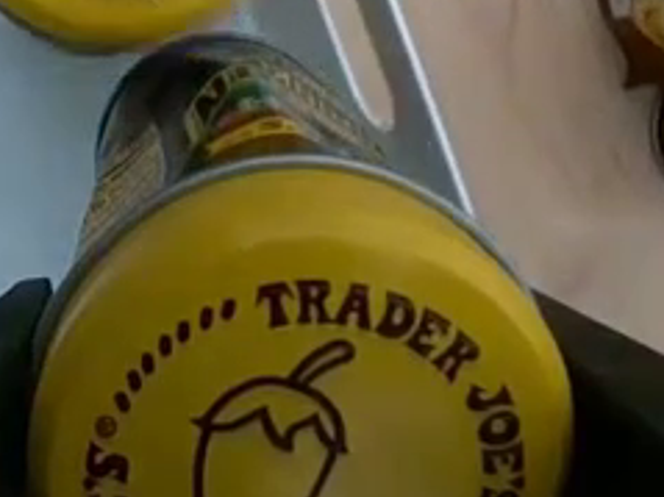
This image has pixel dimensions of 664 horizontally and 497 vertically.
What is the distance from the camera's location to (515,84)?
254mm

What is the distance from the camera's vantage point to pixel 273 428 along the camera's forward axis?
0.076 meters

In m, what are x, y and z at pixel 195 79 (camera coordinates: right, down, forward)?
(-0.020, -0.025, 0.129)

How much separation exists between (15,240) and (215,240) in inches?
6.47

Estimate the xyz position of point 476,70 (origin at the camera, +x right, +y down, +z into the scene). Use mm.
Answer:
(38, -49, 250)

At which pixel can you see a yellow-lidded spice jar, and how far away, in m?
(295, 398), 0.075 m

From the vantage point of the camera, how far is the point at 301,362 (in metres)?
0.074

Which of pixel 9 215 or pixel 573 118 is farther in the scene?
pixel 573 118

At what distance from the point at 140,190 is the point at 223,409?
0.030 metres

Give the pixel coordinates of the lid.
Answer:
[131, 348]

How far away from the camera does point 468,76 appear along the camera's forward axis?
250 mm

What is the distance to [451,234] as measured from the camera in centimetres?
7.7

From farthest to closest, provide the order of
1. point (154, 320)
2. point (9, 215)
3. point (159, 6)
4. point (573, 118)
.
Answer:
point (573, 118) > point (9, 215) > point (159, 6) > point (154, 320)

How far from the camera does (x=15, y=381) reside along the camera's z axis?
0.250 feet

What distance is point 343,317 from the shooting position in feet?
0.243

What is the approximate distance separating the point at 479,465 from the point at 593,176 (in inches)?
7.82

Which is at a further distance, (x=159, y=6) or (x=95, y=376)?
(x=159, y=6)

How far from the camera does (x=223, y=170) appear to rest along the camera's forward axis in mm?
80

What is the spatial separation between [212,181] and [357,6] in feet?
0.547
